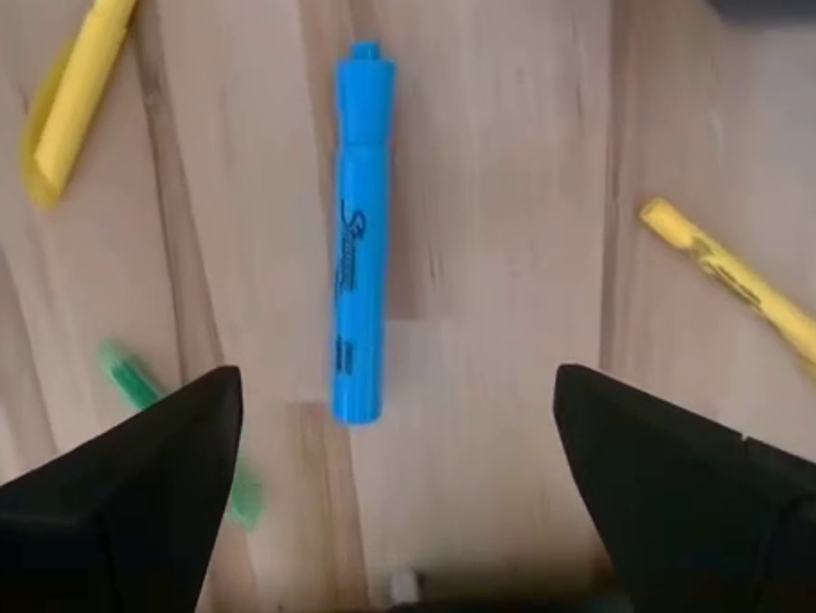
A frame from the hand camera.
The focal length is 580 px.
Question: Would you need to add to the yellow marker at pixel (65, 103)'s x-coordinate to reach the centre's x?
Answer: yes

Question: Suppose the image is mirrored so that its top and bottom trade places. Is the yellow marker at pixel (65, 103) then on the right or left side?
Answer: left

